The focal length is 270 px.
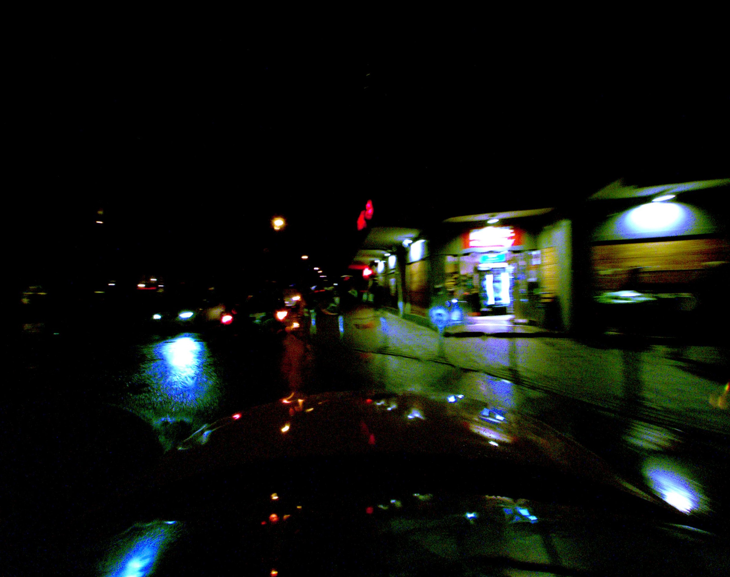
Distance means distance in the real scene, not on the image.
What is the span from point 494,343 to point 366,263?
15.4m

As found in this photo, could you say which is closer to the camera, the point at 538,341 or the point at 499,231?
the point at 538,341

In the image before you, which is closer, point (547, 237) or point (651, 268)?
point (651, 268)

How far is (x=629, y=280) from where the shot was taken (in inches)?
264

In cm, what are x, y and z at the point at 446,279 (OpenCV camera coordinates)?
(254, -23, 906)

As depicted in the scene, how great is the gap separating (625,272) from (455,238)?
4322 mm

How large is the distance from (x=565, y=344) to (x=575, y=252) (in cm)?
239

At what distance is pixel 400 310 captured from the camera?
13256 mm

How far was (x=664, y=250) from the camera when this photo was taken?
6.59 metres

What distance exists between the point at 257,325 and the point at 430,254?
583cm

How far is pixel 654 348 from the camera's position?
228 inches

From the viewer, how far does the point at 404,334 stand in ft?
27.7

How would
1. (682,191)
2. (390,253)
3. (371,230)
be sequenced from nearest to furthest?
(682,191) → (371,230) → (390,253)

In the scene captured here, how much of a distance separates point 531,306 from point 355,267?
18714 mm

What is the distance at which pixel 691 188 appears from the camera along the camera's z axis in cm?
624

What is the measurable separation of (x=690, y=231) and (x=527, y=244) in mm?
3324

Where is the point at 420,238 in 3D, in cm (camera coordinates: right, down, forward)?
(188, -176, 1009)

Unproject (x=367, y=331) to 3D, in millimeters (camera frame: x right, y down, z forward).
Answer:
(-91, 1563, 9772)

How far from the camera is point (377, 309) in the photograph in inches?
563

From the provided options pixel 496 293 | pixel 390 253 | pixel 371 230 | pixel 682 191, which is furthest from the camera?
pixel 390 253

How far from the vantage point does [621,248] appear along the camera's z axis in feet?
22.4

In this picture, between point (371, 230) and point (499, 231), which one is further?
point (371, 230)

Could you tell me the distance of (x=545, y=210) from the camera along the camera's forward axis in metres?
7.84
